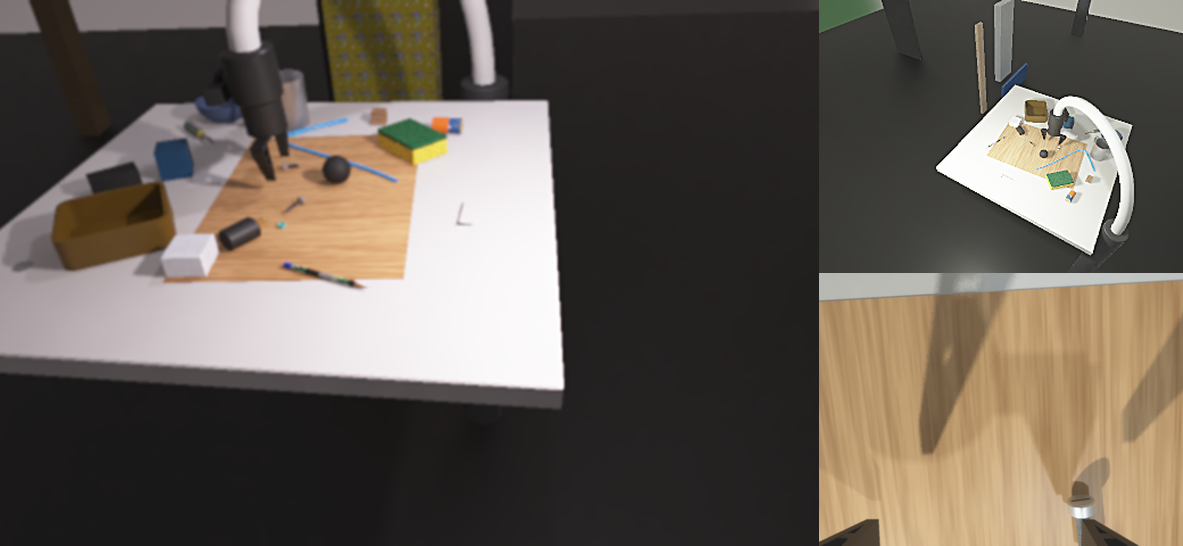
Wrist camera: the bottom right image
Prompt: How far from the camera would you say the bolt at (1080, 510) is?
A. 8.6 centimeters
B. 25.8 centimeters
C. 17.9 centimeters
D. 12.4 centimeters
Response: D. 12.4 centimeters

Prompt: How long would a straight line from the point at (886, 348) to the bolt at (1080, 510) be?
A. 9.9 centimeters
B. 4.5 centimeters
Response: A. 9.9 centimeters

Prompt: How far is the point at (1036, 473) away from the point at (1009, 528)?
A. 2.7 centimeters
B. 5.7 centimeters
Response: A. 2.7 centimeters

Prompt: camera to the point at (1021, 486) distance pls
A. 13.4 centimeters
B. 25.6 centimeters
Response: A. 13.4 centimeters

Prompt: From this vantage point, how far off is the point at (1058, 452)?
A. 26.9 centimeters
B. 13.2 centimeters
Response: B. 13.2 centimeters

